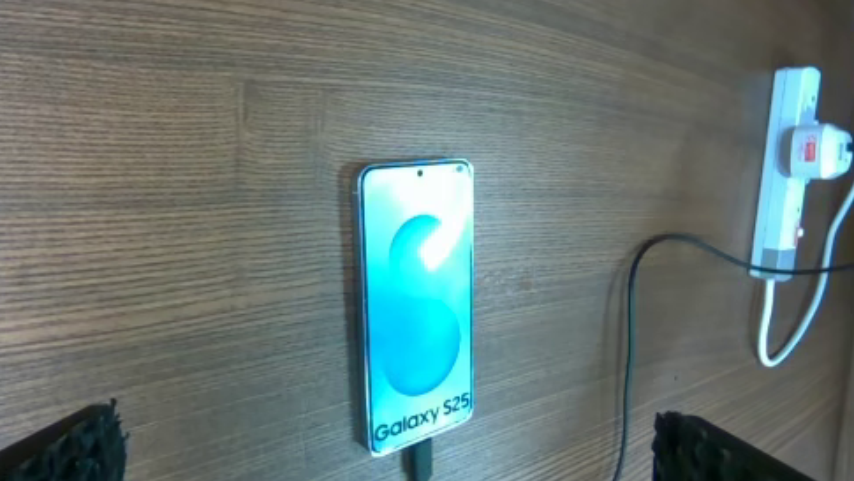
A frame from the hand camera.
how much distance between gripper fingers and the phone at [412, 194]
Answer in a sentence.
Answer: From the end effector fingertips to the phone it is 18.9 centimetres.
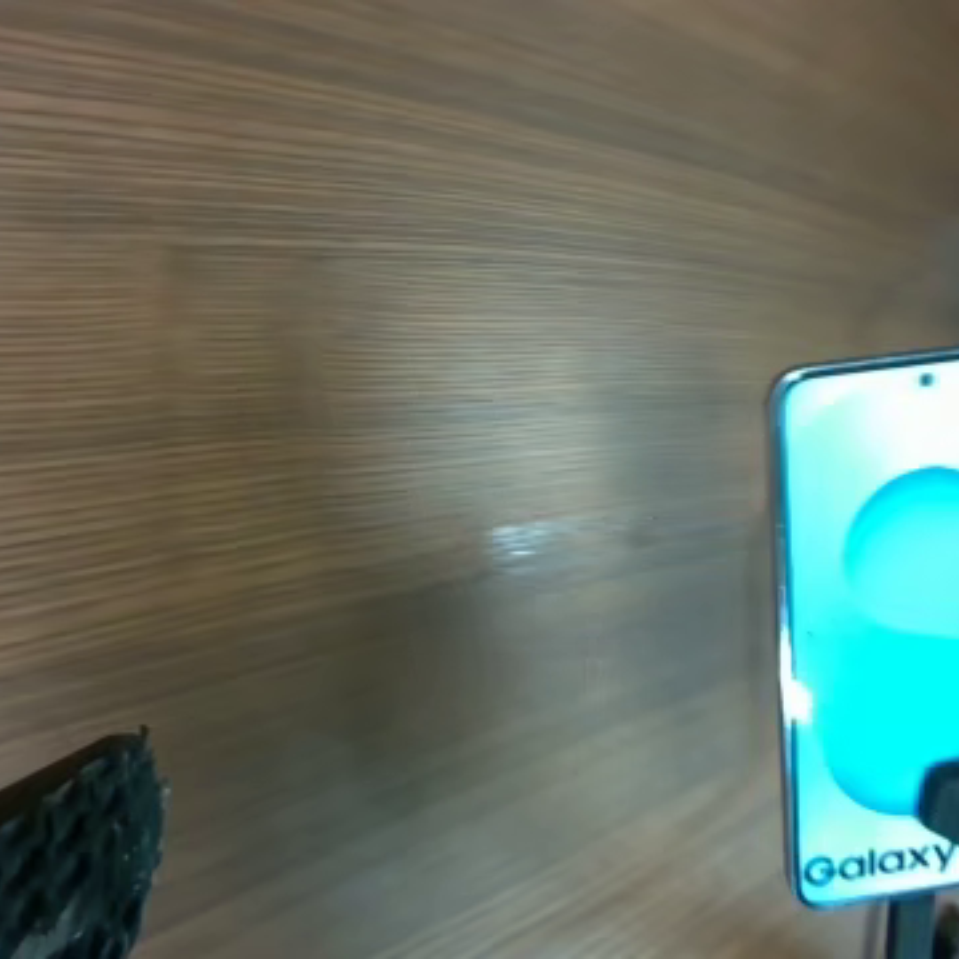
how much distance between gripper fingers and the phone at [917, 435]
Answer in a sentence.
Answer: From the end effector fingertips to the phone it is 11.9 centimetres.
